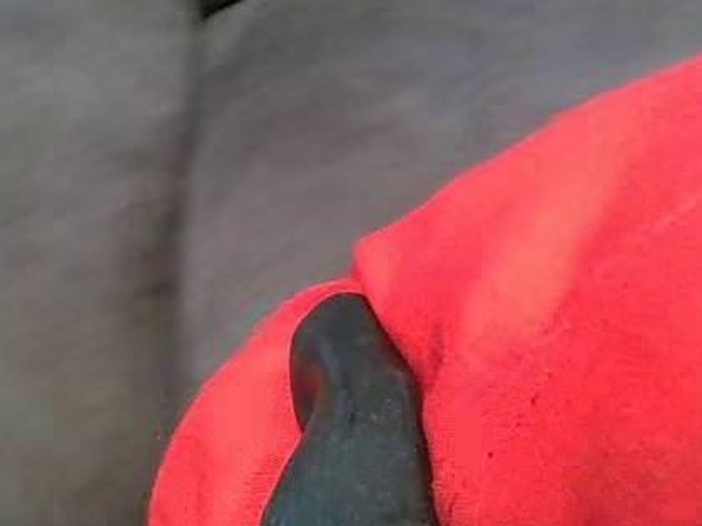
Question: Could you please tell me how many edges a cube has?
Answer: A cube has twelve edges.

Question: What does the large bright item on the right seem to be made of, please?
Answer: Soft woven fabric.

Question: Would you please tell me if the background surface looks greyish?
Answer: Yes, it does.

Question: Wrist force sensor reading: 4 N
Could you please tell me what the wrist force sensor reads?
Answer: 4 N.

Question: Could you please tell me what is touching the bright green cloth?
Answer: The cloth is red, not green; a dark gripper finger touches it.

Question: i need the depth for the red cloth near (x=642, y=289)
Answer: 55 millimeters

